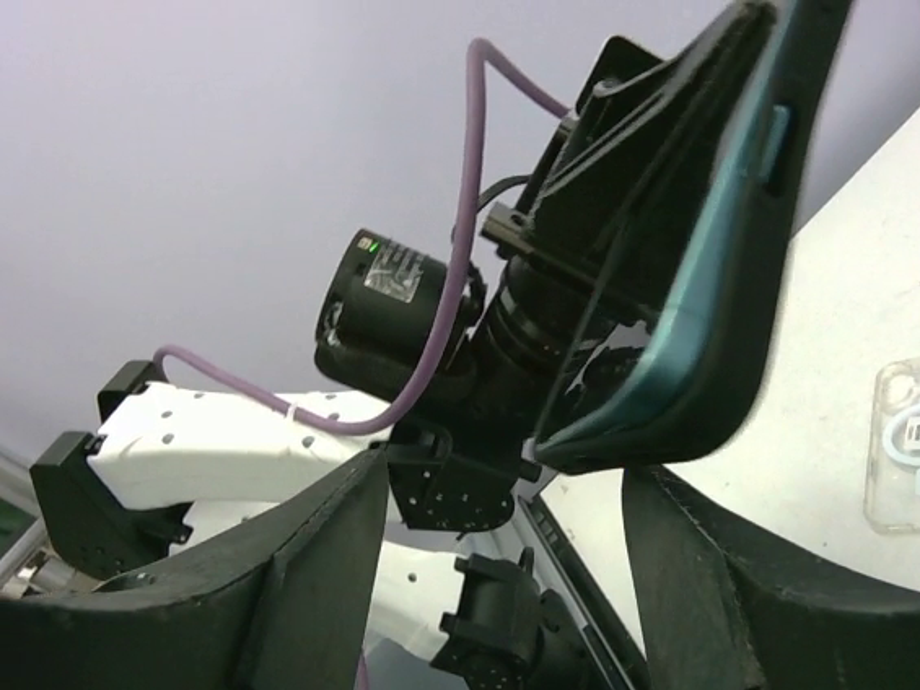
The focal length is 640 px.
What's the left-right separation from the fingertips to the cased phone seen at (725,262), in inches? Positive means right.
+1.4
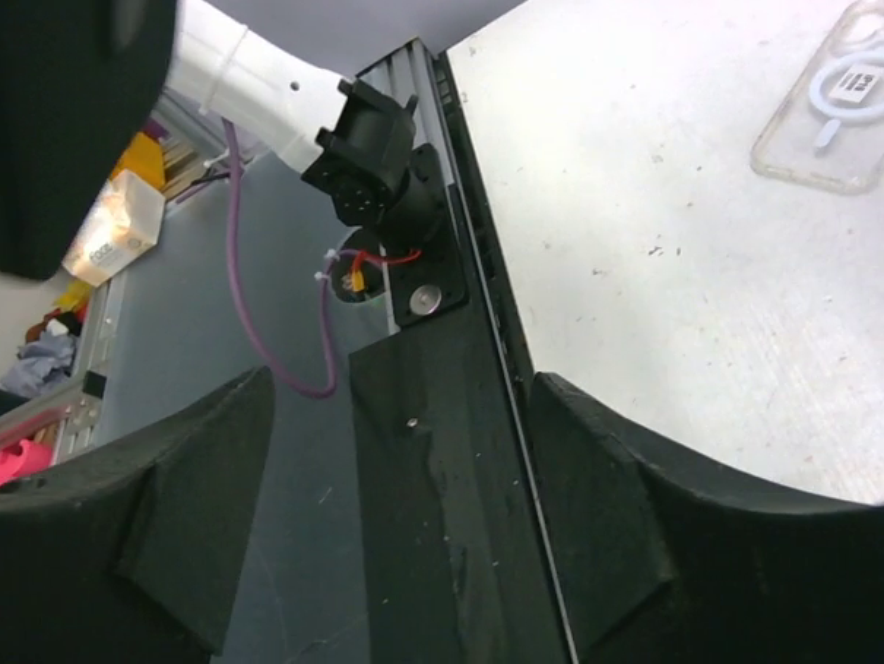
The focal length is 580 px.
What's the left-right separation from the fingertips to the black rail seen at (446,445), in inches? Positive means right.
+1.1
